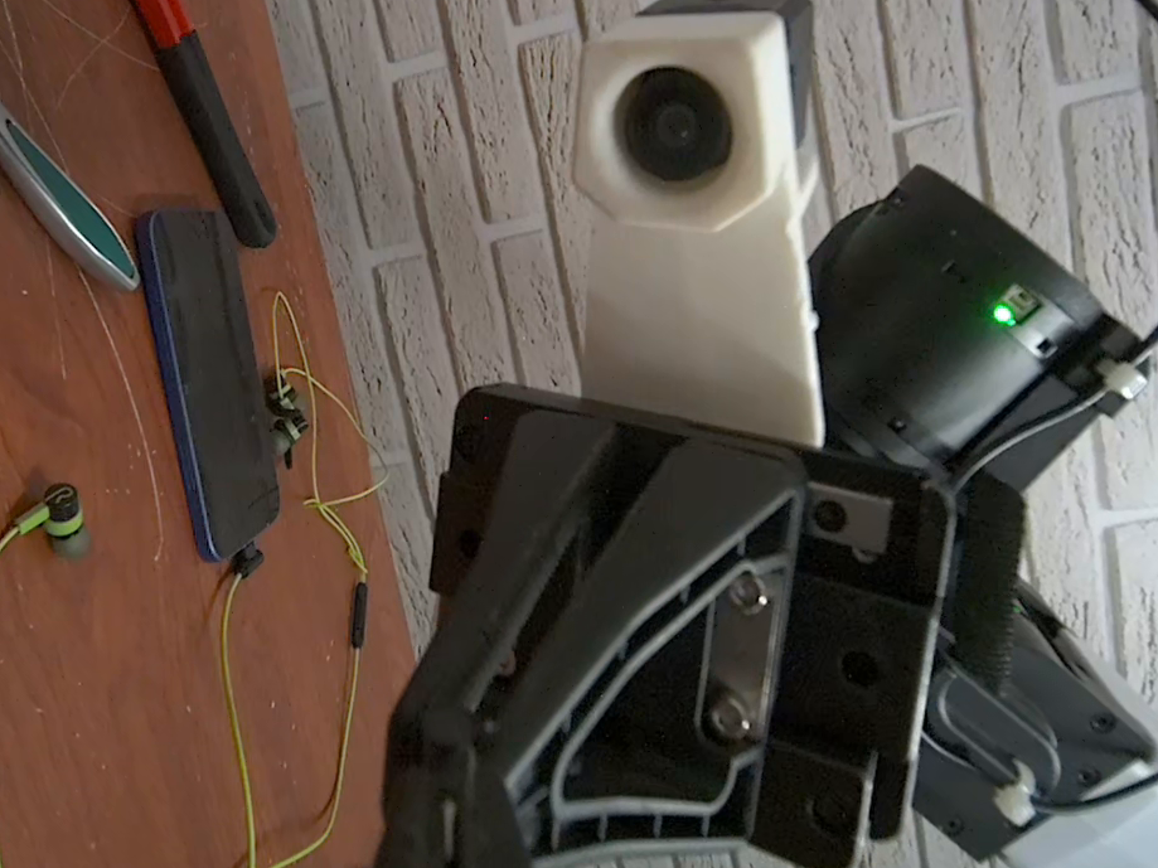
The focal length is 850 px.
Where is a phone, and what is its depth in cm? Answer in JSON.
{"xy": [192, 280], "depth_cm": 37.1}
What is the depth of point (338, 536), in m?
0.503
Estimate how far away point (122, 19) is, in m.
0.372
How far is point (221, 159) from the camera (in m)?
0.415
